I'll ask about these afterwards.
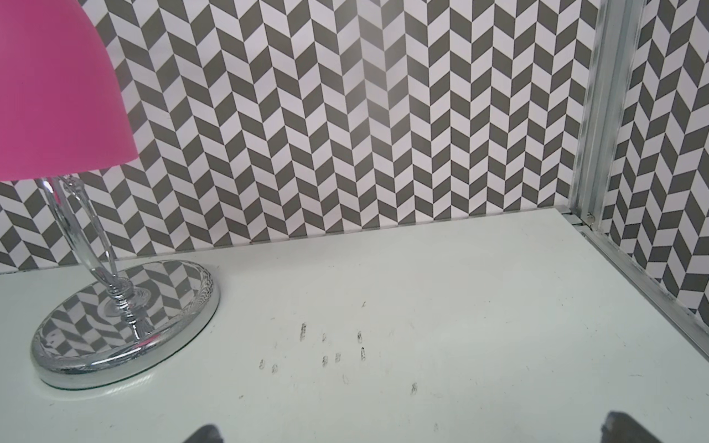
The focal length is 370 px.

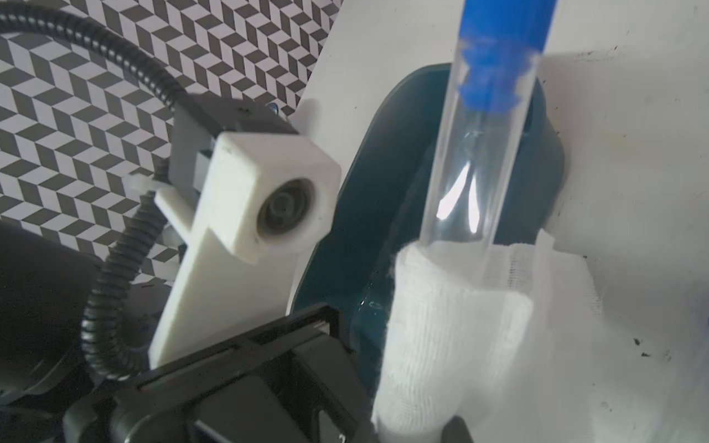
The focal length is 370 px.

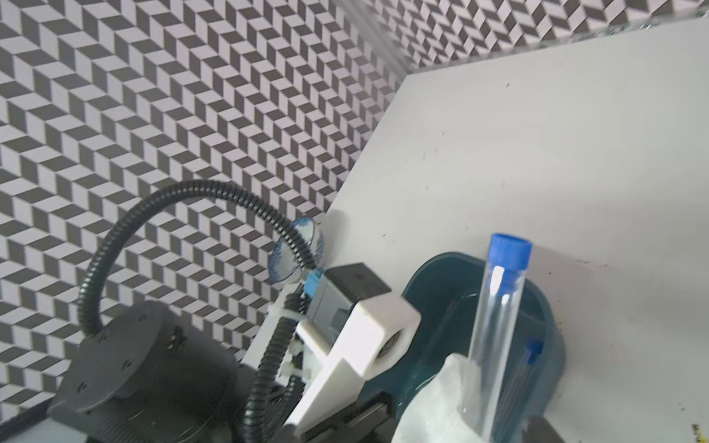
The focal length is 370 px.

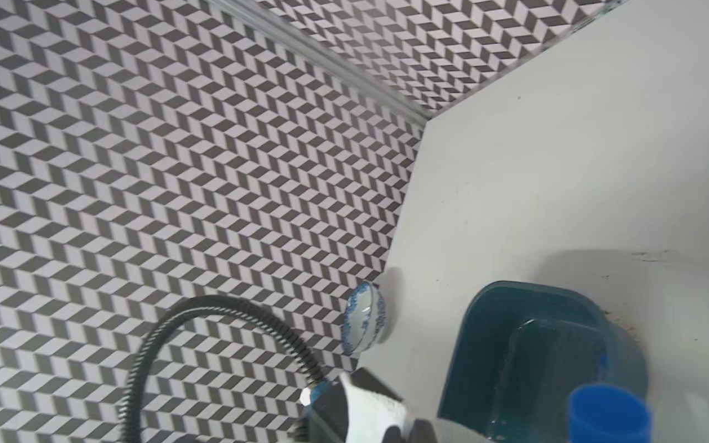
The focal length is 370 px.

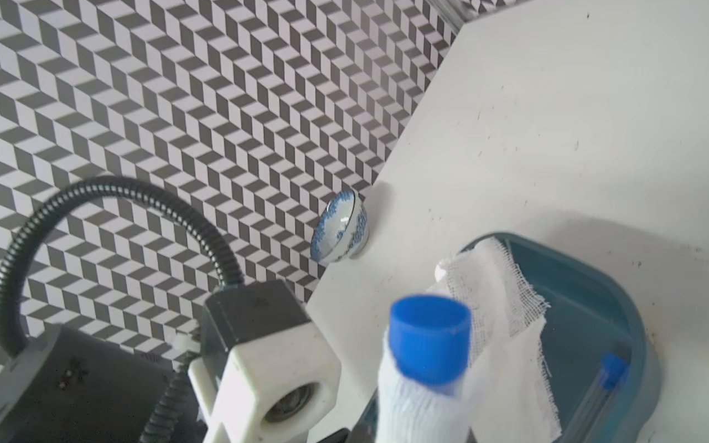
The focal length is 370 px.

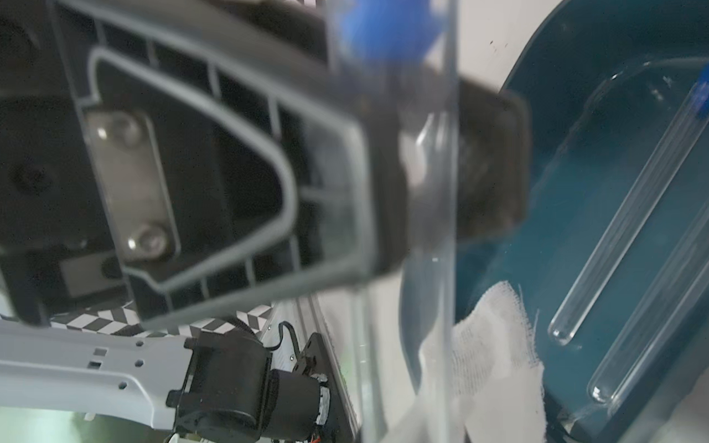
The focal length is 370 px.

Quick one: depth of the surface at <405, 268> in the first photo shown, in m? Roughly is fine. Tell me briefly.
It's 0.38 m away.

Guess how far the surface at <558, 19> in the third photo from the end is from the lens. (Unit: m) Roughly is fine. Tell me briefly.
I'd say 0.48 m.

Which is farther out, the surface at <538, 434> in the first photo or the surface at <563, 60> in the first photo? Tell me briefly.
The surface at <563, 60> in the first photo sits farther back.

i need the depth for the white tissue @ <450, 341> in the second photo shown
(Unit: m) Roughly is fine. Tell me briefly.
About 0.08 m from the camera.

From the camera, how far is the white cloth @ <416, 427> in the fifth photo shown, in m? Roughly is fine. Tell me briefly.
Looks like 0.07 m.

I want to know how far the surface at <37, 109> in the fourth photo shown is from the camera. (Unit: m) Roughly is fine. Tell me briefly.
The camera is 0.59 m from the surface at <37, 109> in the fourth photo shown.

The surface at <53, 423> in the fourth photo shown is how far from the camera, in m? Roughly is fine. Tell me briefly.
Looks like 0.57 m.

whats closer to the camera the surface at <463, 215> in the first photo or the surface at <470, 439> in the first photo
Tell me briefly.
It's the surface at <470, 439> in the first photo.

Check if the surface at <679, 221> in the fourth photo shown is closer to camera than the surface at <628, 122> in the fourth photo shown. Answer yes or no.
Yes

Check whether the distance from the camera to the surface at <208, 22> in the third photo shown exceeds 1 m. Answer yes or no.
No

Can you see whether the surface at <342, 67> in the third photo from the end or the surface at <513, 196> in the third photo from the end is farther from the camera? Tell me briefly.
the surface at <342, 67> in the third photo from the end

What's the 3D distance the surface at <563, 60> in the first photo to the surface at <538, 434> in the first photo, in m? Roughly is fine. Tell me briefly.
About 0.37 m, straight-line.

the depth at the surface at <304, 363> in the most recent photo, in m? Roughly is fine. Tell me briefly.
Maybe 0.46 m.

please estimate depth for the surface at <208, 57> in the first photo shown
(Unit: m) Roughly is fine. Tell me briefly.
Its depth is about 0.41 m.

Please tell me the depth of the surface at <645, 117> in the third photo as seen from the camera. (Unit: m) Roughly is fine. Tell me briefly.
Roughly 0.36 m.

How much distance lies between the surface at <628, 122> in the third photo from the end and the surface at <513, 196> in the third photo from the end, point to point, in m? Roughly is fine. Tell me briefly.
The distance is about 0.14 m.

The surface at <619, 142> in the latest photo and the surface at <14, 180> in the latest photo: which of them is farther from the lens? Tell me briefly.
I think the surface at <619, 142> in the latest photo.

